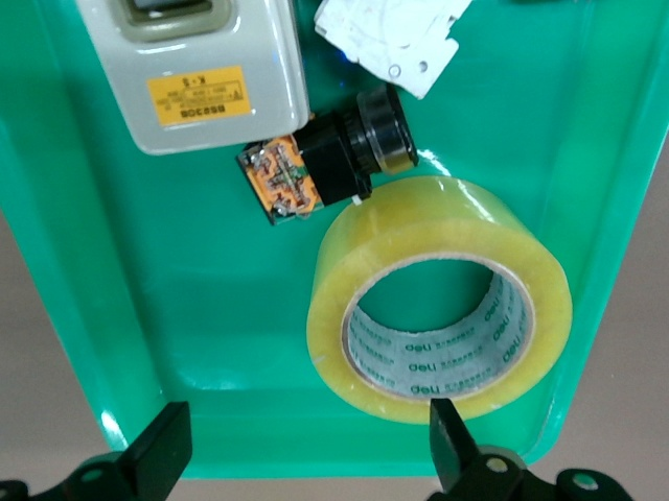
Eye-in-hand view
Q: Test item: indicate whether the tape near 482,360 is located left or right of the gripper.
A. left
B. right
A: B
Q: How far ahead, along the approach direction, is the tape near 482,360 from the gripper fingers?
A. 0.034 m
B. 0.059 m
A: A
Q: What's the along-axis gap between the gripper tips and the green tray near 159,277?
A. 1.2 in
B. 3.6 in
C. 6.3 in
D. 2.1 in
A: D
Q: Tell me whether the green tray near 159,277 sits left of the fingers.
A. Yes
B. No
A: A
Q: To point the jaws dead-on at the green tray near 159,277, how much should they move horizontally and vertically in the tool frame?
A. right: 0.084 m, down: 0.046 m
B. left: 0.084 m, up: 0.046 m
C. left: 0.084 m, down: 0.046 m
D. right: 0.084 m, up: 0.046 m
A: B
